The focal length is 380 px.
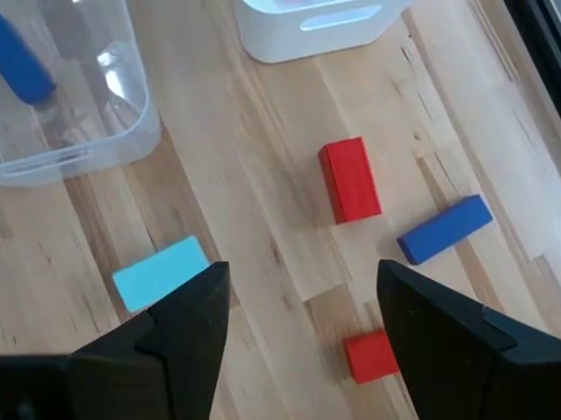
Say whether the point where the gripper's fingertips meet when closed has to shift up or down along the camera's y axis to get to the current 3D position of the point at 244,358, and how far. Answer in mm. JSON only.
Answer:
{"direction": "down", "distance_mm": 95}

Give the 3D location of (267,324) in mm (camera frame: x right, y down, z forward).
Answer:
(-10, 89, 293)

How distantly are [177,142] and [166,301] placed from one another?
238mm

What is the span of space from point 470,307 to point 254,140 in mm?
249

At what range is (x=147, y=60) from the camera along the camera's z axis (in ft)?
0.990

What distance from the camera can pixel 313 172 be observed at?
30.8cm

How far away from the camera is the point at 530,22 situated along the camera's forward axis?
335mm

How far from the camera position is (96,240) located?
28.4 cm

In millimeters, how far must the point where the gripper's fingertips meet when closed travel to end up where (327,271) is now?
197

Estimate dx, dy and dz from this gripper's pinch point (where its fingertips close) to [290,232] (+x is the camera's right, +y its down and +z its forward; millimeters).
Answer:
(-1, -1, 192)

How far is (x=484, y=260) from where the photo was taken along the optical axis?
12.51 inches

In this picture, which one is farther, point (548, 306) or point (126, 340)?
point (548, 306)

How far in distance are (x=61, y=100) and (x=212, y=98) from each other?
117 millimetres

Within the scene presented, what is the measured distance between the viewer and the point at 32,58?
0.276m

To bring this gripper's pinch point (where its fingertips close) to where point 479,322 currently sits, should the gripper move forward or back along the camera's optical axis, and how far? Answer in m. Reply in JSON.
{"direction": "back", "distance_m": 0.041}

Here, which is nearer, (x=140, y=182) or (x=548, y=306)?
(x=140, y=182)

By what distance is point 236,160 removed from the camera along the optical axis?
0.991 feet

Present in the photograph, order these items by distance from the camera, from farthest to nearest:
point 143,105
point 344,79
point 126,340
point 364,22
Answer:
point 344,79
point 143,105
point 364,22
point 126,340

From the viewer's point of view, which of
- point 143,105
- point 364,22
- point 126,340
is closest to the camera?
point 126,340

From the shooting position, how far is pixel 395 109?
321 mm

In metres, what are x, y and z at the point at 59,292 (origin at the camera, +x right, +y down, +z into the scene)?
(-0.165, 0.061, 0.277)

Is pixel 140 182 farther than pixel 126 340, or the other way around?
pixel 140 182

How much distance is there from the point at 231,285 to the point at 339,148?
132 millimetres

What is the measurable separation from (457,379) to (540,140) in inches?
13.47

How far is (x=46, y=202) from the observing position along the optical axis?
0.282 meters

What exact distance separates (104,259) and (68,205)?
1.95 inches

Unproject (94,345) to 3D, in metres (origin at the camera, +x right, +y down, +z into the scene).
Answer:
(-0.031, 0.022, 0.061)
